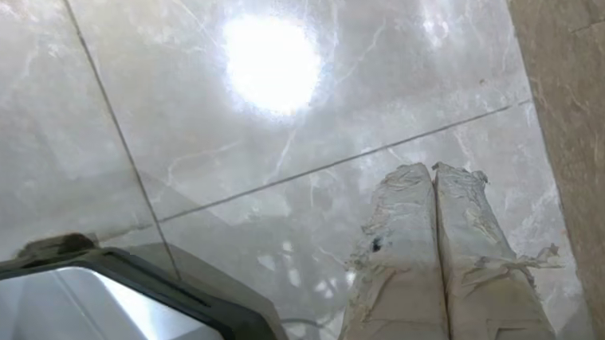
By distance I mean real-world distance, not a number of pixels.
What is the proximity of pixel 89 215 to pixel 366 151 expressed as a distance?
0.400 meters

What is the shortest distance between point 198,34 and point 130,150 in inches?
7.28

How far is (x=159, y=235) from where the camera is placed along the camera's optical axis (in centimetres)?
77.4

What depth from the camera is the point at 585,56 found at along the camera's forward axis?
560 millimetres

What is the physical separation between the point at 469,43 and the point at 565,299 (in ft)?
1.413

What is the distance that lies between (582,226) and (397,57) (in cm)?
36.4

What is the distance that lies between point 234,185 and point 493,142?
15.12 inches

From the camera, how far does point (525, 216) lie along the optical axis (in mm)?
748

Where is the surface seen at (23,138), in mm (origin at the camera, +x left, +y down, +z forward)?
(372, -39, 770)

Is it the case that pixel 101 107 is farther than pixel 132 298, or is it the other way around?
pixel 101 107

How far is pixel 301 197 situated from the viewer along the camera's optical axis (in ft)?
2.494

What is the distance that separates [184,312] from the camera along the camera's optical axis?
1.785 feet

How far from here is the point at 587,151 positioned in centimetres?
61.8

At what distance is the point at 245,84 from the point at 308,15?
12.9 centimetres

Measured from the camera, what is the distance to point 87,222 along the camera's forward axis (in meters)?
0.776

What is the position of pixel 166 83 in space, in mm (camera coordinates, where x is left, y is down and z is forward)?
(182, -117, 756)

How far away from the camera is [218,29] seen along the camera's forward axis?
2.450 ft

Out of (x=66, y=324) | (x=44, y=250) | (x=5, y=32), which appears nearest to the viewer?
(x=66, y=324)

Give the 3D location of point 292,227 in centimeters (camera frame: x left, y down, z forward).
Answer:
(1.2, 8.5, 76.5)

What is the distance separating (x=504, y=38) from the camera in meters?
0.728

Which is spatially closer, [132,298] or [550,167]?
[132,298]

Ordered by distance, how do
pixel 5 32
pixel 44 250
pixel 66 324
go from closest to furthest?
pixel 66 324, pixel 44 250, pixel 5 32

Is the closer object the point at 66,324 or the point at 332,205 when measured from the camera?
the point at 66,324
